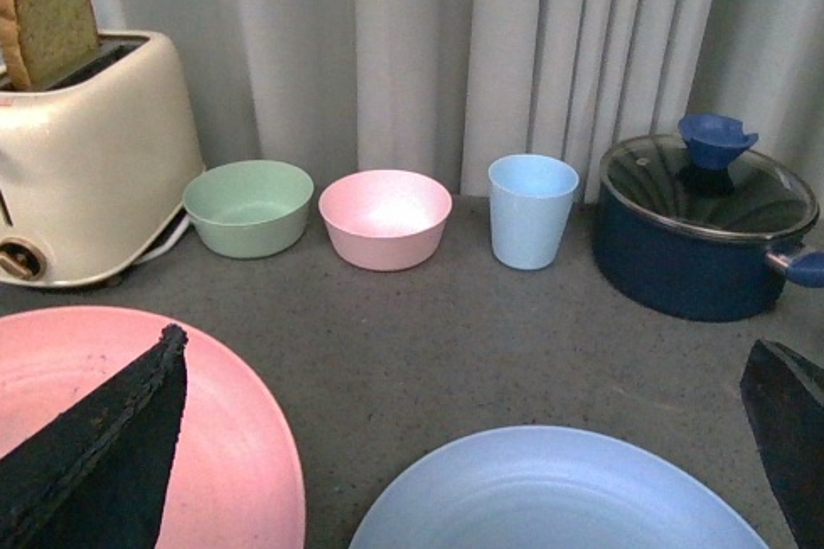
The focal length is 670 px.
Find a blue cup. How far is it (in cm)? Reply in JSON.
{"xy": [536, 213], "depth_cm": 53.8}
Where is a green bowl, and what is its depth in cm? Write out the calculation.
Location: (248, 207)
Edges: (186, 209), (307, 209)
Apparent size = 307 − 186 = 121 px
Physical size ≈ 10.8 cm
Depth = focal length × physical size ÷ apparent size = 670 × 10.8 ÷ 121 = 59.8 cm
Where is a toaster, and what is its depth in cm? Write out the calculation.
Location: (69, 174)
Edges: (53, 87), (116, 273)
Apparent size = √((116 − 53)² + (273 − 87)²) = 196 px
Physical size ≈ 15.1 cm
Depth = focal length × physical size ÷ apparent size = 670 × 15.1 ÷ 196 = 51.6 cm
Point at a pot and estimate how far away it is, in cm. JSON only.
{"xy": [701, 224], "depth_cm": 48.3}
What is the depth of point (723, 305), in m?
0.51
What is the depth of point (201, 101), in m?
0.70
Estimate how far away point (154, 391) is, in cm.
8.7
